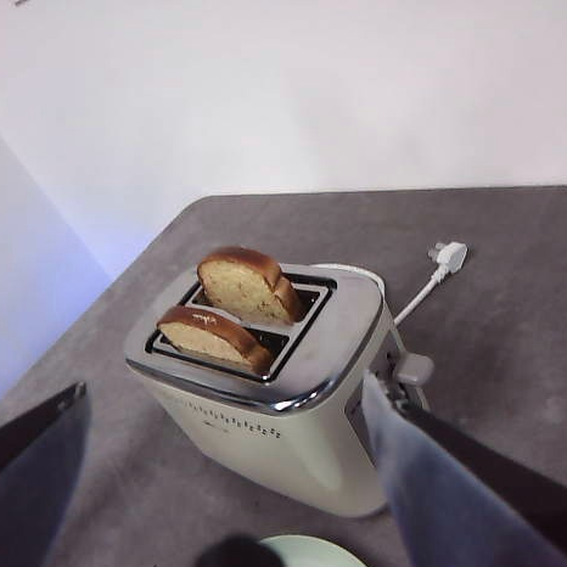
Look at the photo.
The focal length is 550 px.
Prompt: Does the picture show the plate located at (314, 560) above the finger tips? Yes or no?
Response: No.

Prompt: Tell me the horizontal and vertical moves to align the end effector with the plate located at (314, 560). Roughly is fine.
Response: 7 centimetres right; 32 centimetres down.

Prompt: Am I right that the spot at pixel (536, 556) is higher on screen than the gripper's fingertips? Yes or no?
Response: No.

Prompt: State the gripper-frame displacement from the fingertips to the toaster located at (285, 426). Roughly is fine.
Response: 4 centimetres right; 17 centimetres down; 24 centimetres forward.

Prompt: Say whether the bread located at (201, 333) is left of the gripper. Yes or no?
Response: Yes.

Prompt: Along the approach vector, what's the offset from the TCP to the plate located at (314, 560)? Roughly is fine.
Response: 24 centimetres.

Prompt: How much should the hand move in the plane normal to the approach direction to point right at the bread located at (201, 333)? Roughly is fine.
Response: 2 centimetres left; 13 centimetres down.

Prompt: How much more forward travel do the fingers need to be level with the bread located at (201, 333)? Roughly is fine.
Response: 30 centimetres.

